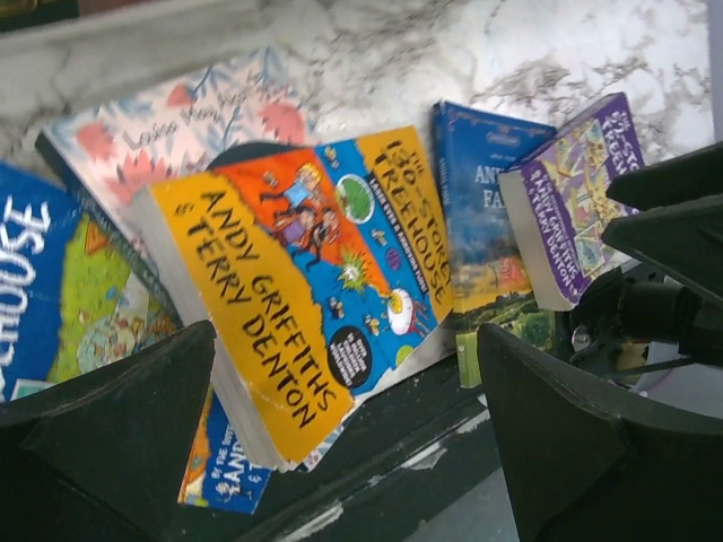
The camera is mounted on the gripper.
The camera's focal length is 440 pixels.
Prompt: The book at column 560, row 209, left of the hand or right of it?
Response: Right.

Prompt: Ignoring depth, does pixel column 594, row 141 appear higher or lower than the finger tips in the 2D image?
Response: Higher.

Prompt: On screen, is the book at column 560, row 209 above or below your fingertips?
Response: Above.

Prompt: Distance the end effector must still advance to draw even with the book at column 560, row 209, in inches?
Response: ~8.0 in.

